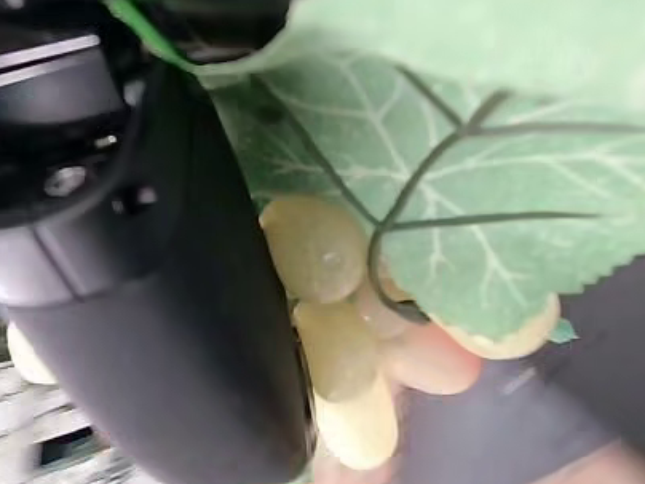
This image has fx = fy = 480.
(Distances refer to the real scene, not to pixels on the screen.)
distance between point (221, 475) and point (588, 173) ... 3.0in
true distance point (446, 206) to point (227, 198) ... 1.8in
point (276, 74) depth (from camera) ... 3.0in
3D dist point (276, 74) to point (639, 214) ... 2.5in
